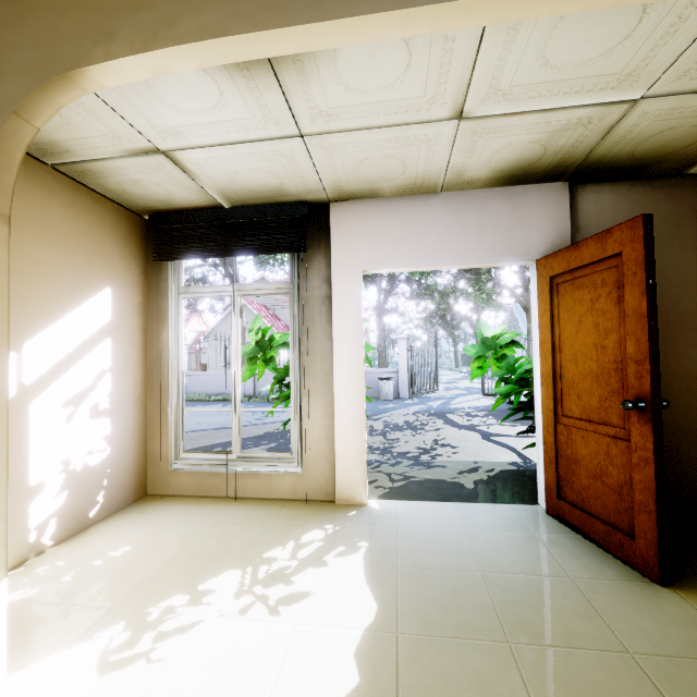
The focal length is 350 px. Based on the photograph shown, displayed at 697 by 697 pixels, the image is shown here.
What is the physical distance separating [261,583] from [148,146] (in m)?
2.88

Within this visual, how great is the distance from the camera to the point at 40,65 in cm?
127

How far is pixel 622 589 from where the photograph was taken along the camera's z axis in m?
1.92

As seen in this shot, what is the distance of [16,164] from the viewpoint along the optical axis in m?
1.38

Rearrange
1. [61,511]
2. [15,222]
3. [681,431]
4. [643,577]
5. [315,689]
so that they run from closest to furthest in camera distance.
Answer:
[315,689]
[643,577]
[15,222]
[61,511]
[681,431]

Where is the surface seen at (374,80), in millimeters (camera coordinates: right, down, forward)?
(135, -1411, 1832)

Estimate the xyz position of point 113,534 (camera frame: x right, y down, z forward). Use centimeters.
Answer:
(-180, 142, 267)

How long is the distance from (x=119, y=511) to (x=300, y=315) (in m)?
2.36

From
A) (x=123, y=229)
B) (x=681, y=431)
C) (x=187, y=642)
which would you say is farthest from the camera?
(x=123, y=229)

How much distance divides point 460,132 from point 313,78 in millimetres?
1021

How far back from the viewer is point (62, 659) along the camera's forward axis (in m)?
1.54

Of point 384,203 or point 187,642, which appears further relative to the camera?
point 384,203

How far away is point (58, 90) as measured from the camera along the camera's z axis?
1.31 metres

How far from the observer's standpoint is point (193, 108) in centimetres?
201

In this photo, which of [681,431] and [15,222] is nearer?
[15,222]

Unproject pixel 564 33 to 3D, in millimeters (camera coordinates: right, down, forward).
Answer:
(985, -1437, 1588)

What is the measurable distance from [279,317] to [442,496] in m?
30.6

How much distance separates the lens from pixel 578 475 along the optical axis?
2.54m

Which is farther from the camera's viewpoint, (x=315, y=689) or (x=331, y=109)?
(x=331, y=109)

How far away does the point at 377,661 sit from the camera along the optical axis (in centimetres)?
150

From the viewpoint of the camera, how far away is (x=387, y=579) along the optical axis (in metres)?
2.05

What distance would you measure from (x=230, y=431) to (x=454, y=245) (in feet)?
22.9

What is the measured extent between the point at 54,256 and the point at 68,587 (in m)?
2.20
